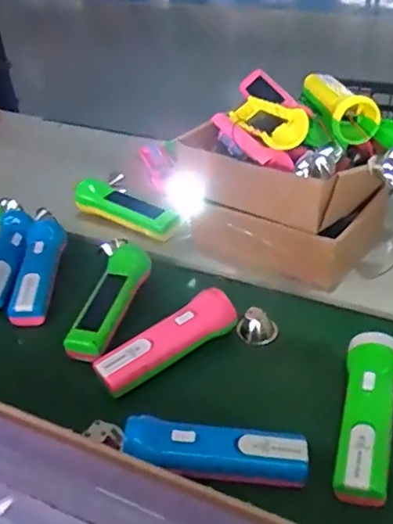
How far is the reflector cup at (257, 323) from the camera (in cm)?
66.1
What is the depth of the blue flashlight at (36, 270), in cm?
72.6
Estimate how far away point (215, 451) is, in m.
0.487
